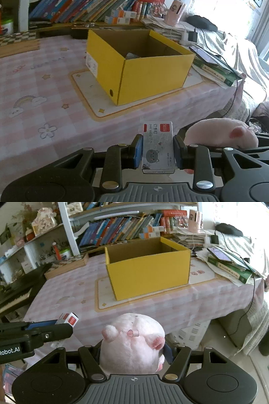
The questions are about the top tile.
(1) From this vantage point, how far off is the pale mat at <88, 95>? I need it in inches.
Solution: ~14.2 inches
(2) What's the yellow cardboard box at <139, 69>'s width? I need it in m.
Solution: ~0.297 metres
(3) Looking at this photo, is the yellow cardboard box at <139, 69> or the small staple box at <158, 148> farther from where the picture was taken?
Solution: The yellow cardboard box
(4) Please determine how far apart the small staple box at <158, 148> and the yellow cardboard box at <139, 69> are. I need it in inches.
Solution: ~9.2 inches
